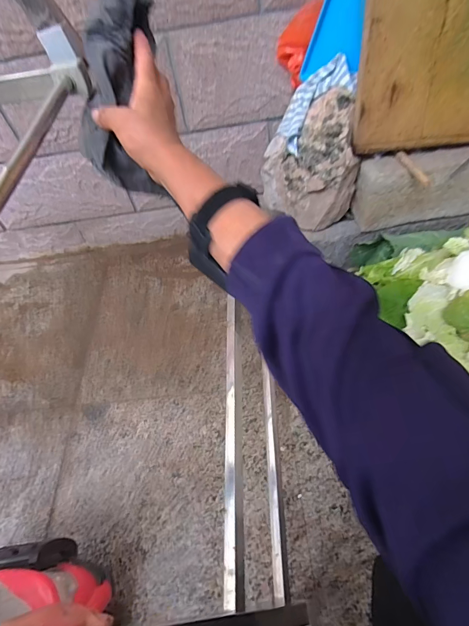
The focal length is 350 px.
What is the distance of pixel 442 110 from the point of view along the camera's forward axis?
0.634m

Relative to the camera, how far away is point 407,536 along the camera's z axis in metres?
0.147

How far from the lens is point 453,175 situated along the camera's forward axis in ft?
2.208

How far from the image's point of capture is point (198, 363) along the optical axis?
870 millimetres

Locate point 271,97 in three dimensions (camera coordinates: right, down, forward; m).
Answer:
(0.084, -0.487, 0.804)

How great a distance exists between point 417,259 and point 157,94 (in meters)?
0.508

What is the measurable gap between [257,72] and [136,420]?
31.78 inches

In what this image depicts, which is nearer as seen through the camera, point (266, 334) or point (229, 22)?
point (266, 334)

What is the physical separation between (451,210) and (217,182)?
65.6cm

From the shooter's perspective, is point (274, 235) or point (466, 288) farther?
point (466, 288)

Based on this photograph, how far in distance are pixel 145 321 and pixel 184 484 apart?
0.436 m

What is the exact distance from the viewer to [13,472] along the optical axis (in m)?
0.762

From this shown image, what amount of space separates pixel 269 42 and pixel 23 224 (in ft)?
2.663

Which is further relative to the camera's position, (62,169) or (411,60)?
(62,169)

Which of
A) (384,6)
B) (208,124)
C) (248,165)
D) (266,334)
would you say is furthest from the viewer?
(248,165)

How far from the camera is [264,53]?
73.7 centimetres

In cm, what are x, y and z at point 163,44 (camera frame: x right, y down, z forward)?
(-14.2, -53.7, 71.0)

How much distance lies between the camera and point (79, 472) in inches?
29.56

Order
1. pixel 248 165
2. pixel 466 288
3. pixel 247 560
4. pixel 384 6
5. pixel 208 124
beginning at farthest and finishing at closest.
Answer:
pixel 248 165
pixel 208 124
pixel 247 560
pixel 384 6
pixel 466 288

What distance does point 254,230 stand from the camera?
267 mm

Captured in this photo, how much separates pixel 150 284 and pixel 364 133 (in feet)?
2.184

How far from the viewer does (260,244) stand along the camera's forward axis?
10.21 inches

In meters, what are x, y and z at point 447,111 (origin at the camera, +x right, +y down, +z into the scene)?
(0.381, -0.359, 0.634)
